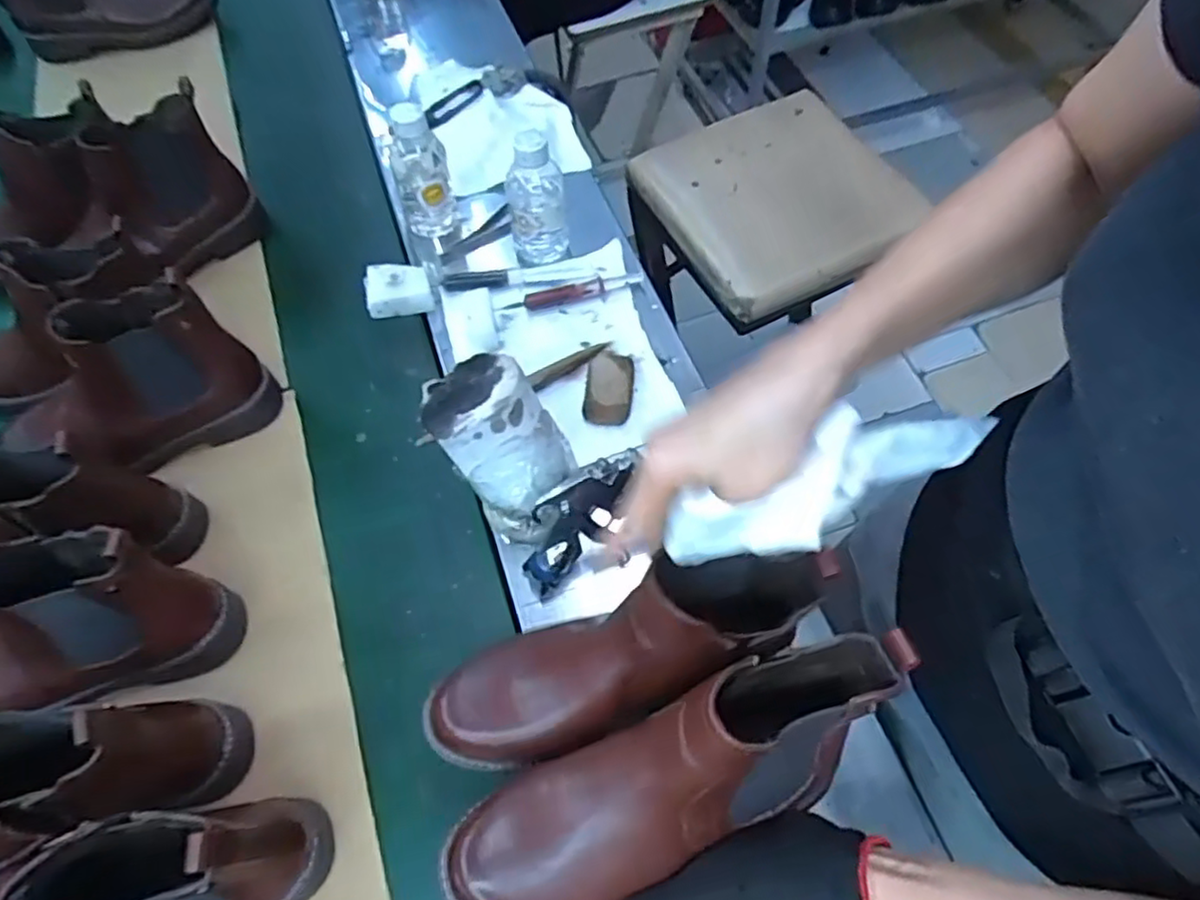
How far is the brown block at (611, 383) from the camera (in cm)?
63.3
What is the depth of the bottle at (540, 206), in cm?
67.6
